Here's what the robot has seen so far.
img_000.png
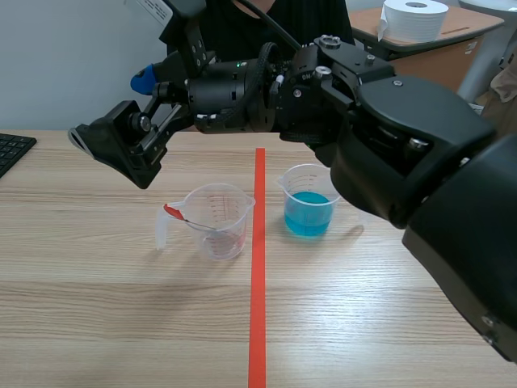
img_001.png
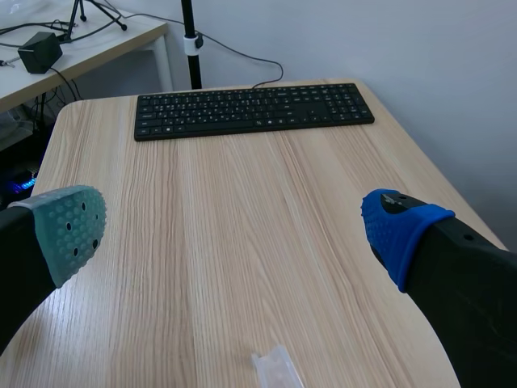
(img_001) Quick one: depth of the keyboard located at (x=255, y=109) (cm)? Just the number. 56.4
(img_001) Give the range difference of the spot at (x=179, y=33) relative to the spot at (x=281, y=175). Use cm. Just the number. 37.6
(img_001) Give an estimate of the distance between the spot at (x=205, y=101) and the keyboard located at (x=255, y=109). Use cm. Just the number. 9.3
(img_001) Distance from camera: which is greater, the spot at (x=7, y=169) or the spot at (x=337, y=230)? spot at (x=7, y=169)
